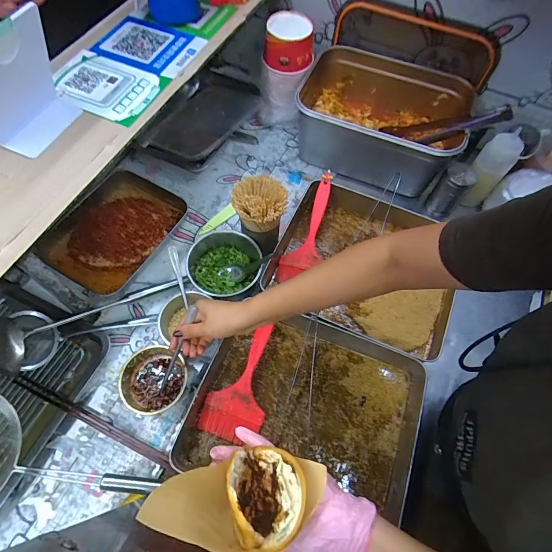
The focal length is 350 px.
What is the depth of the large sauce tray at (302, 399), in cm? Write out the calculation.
Edge pixels: (200, 383), (418, 436)
Real size ≈ 36.2 cm
Size in pixels = sqrt((418 - 200)^2 + (436 - 383)^2) = 224 px
Distance = focal length * real size / size in pixels = 350 * 36.2 / 224 = 56.6 cm
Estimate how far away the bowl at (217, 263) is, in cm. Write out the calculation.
Edge pixels: (185, 258), (261, 258)
Real size ≈ 14.2 cm
Size in pixels = 261 - 185 = 76 px
Distance = focal length * real size / size in pixels = 350 * 14.2 / 76 = 65.4 cm
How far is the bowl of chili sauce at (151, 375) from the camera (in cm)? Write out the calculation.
Edge pixels: (152, 345), (152, 415)
Real size ≈ 11.6 cm
Size in pixels = 415 - 345 = 70 px
Distance = focal length * real size / size in pixels = 350 * 11.6 / 70 = 58.0 cm
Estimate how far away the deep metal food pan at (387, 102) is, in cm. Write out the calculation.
Edge pixels: (298, 96), (465, 146)
Real size ≈ 39.2 cm
Size in pixels = sqrt((465 - 298)^2 + (146 - 96)^2) = 174 px
Distance = focal length * real size / size in pixels = 350 * 39.2 / 174 = 78.9 cm
